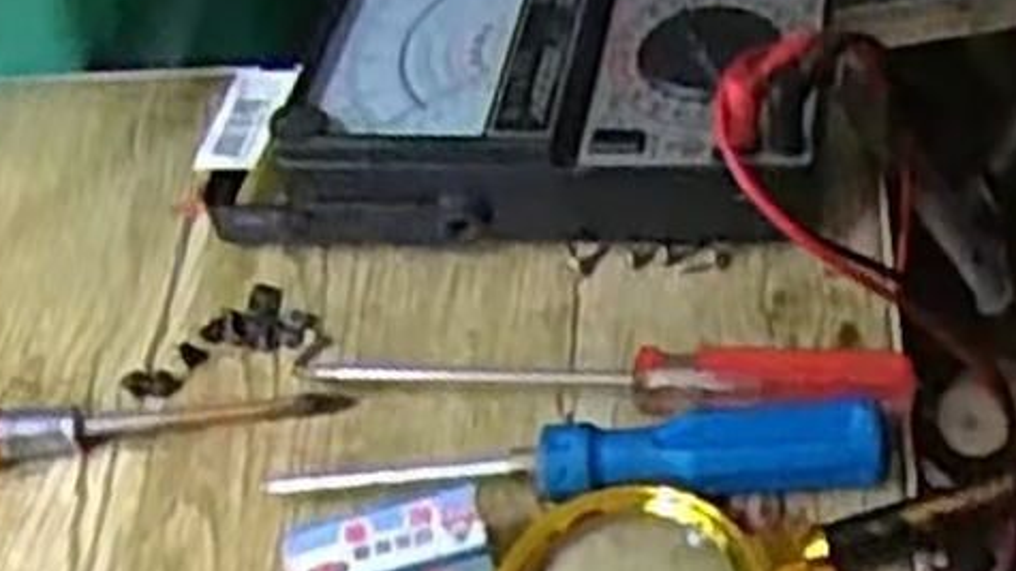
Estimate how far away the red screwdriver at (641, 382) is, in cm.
48.0
